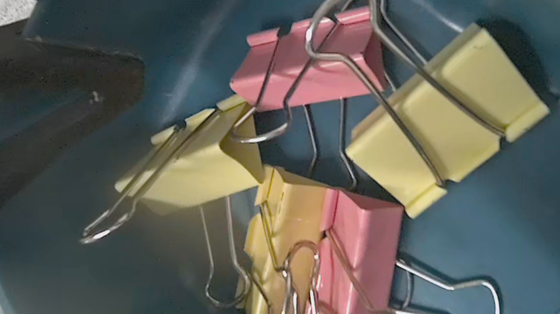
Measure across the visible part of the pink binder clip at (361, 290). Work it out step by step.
Real size ≈ 2.3 cm
Endpoints: (318, 284), (389, 295)
Apparent size = √((389 − 318)² + (295 − 284)²) = 72 px
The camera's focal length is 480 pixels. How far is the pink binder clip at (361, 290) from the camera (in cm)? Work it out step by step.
Depth = focal length × real size / apparent size = 480 × 2.3 / 72 = 15.3 cm
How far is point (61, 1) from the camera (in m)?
0.155
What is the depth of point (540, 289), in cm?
14.1
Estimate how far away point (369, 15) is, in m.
0.161
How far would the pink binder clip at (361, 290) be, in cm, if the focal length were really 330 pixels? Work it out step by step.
Depth = focal length × real size / apparent size = 330 × 2.3 / 72 = 10.5 cm
